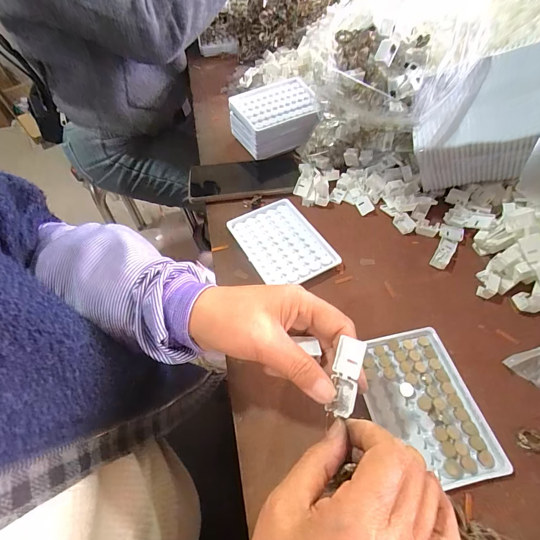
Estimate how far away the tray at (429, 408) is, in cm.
28.7
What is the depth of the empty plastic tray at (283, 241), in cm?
39.9
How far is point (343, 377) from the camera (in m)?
0.226
